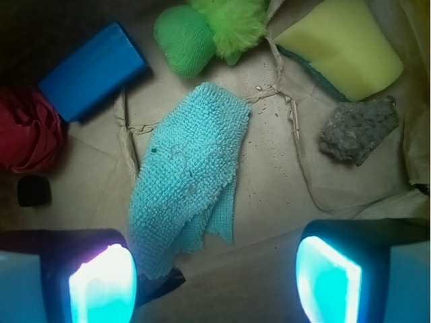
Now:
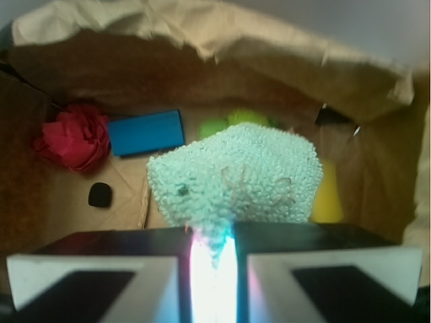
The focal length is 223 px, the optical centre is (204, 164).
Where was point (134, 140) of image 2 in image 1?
[81, 90]
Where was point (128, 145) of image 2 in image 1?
[78, 99]
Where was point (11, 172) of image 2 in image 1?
out of view
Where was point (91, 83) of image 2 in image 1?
[0, 41]
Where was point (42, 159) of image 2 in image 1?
out of view
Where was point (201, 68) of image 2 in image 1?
out of view
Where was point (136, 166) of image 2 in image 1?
[103, 125]
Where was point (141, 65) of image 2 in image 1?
out of view
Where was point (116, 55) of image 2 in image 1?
out of view
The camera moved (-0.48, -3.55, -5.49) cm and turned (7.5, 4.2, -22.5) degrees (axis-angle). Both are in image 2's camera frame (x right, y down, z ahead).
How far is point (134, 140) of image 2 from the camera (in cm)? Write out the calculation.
In image 1: (81, 90)
Lens distortion: too large to triangulate
Depth ~ 18.7 cm
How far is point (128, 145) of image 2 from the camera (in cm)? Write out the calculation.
In image 1: (78, 99)
Lens distortion: too large to triangulate
Depth ~ 18.7 cm
